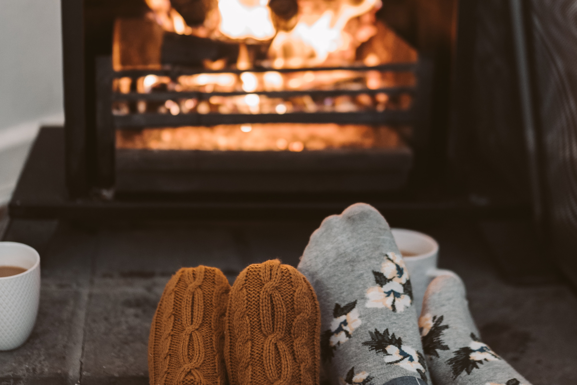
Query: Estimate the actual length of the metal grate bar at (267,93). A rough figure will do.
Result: Approximately 42 cm.
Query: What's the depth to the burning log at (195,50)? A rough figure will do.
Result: Approximately 119 cm.
